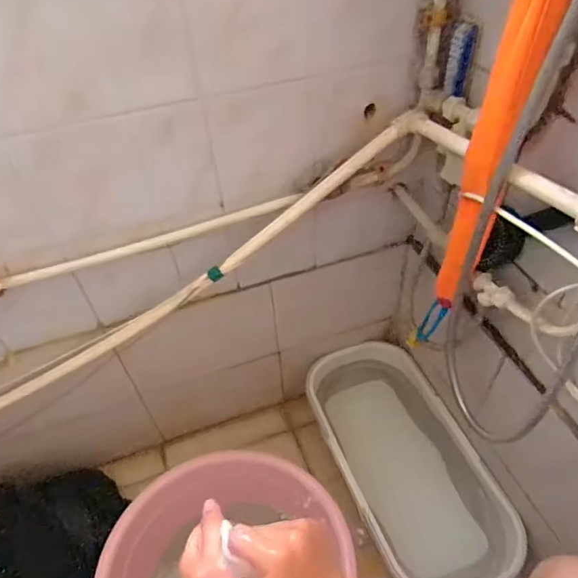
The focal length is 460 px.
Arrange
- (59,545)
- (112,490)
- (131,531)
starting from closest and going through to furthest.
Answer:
(131,531), (59,545), (112,490)

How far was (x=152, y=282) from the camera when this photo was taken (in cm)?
77.2

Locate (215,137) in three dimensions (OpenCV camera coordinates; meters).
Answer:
(-0.098, -0.196, 0.668)

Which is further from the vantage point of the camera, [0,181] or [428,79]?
[428,79]

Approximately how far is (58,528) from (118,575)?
0.250 metres

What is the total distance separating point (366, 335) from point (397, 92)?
0.508 m

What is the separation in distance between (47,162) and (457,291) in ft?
1.893

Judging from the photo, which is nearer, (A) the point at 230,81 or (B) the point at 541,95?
(B) the point at 541,95

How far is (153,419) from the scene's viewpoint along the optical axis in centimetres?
100.7

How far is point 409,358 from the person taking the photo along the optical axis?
1.004 m

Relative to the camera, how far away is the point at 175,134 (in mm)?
652

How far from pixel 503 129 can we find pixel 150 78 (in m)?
0.412

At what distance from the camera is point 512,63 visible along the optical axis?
50.3cm

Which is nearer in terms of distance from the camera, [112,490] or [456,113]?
[456,113]

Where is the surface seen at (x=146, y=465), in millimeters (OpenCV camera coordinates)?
(-321, 402, 1003)

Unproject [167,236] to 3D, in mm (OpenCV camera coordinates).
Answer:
(-185, -72, 734)

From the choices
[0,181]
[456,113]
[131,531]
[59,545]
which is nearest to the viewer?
[0,181]

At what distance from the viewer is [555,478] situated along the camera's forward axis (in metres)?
0.657

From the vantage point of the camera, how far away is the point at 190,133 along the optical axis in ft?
2.151

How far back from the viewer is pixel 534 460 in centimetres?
69.5

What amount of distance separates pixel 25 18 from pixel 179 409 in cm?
73.9

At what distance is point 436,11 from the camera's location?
25.47 inches

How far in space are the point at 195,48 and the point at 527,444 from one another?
73.0cm
